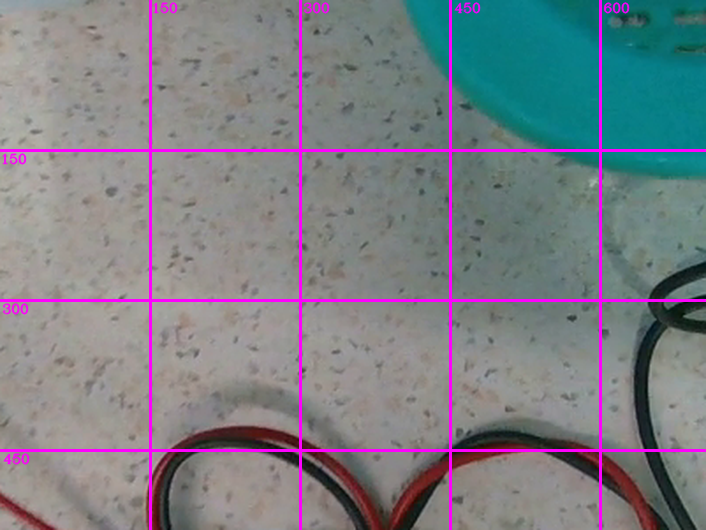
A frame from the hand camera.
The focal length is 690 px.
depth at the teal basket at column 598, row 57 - 3.2 in
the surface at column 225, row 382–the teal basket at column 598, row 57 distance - 5.3 in
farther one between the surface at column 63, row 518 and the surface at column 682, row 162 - the surface at column 63, row 518
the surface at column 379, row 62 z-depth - 7.7 in
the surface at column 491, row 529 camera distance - 6.9 in
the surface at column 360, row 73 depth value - 7.7 in
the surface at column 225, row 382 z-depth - 7.4 in
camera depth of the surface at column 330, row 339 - 7.3 in
